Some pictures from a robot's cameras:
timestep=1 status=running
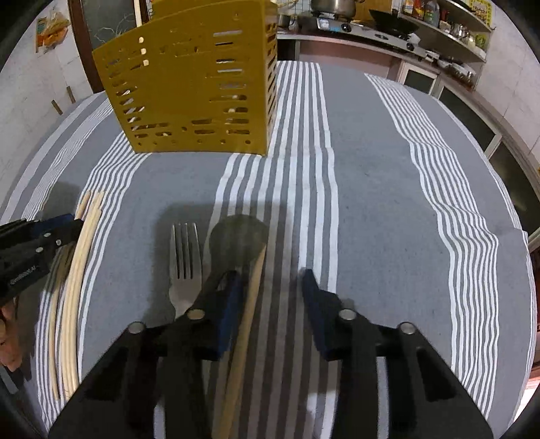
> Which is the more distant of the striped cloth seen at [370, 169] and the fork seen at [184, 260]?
The striped cloth.
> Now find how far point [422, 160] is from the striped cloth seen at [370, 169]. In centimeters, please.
Approx. 7.9 cm.
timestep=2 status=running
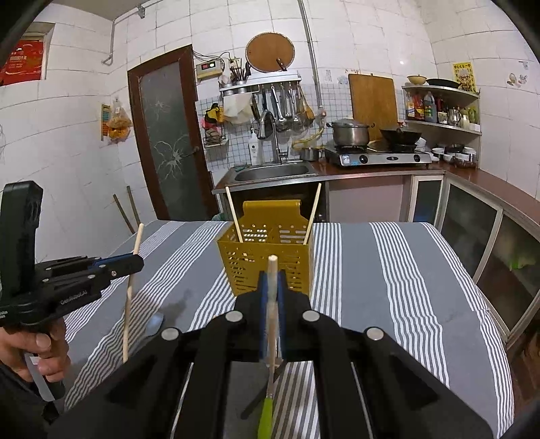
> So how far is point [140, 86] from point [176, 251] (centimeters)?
Approx. 169.2 cm.
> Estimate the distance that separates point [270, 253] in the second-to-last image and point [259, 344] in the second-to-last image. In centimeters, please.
Approx. 5.6 cm.
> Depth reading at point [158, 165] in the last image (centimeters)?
Approx. 161.4 cm.
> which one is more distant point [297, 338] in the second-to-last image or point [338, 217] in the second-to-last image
Point [338, 217] in the second-to-last image.
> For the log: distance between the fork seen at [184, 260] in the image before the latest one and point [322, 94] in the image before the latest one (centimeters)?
Approx. 26.0 cm.
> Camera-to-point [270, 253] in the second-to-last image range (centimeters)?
Approx. 12.9 cm.
